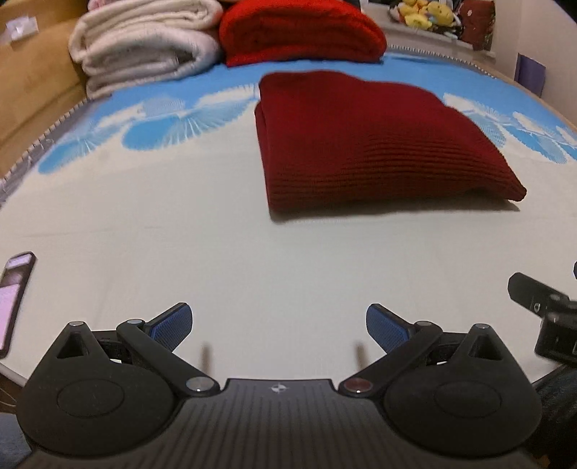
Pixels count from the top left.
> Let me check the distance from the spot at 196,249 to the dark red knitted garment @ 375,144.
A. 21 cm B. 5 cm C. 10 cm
A
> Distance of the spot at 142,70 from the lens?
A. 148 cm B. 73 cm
B
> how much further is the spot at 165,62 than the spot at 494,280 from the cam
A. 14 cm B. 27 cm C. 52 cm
C
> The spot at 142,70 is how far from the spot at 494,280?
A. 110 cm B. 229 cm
A
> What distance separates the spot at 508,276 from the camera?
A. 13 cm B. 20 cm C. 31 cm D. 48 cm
B
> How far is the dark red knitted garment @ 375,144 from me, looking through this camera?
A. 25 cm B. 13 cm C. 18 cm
A
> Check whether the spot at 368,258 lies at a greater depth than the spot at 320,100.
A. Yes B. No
B
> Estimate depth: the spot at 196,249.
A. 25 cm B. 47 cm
A
